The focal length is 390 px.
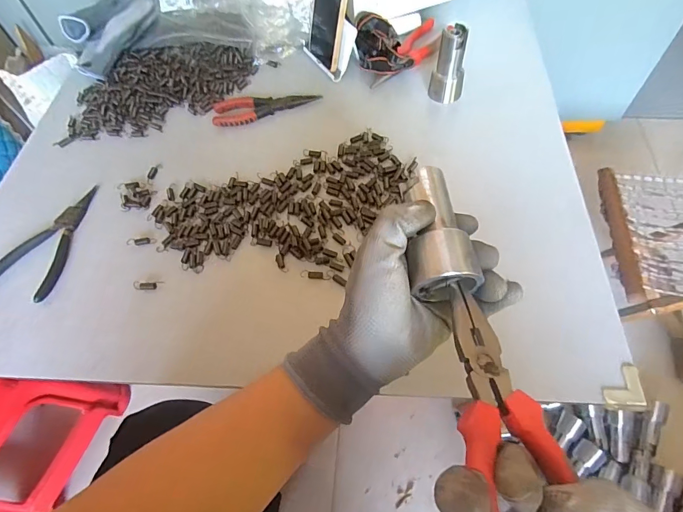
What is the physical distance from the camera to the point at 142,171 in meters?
0.557

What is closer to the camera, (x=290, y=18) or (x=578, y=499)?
(x=578, y=499)

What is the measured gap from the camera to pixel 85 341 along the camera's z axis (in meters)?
0.432

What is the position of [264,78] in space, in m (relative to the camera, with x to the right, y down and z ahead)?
(-0.123, -0.284, 0.645)

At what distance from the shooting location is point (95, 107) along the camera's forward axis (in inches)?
24.63

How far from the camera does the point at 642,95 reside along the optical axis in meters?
1.372

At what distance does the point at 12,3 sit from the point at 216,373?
90.1cm

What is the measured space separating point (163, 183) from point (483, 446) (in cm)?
50.5

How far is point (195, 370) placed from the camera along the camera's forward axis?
40.9 centimetres

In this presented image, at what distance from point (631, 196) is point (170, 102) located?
823 millimetres

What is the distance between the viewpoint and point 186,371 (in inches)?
16.16

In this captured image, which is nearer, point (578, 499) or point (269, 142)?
point (578, 499)

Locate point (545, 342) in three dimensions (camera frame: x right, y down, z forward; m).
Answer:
(0.229, 0.097, 0.438)

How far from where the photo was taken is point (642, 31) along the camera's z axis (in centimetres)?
83.6

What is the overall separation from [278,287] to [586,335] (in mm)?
339

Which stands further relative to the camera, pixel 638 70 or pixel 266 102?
pixel 638 70

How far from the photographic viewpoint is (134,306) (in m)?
0.456

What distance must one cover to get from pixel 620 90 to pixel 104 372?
115.3 centimetres

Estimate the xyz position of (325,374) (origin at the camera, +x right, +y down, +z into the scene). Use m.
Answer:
(-0.010, 0.075, 0.246)

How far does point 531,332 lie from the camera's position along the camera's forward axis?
0.452 m

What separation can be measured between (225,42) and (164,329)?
1.578 feet

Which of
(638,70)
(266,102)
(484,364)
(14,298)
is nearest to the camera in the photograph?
(484,364)

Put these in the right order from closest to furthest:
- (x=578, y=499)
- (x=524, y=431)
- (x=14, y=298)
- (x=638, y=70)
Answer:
(x=578, y=499), (x=524, y=431), (x=14, y=298), (x=638, y=70)
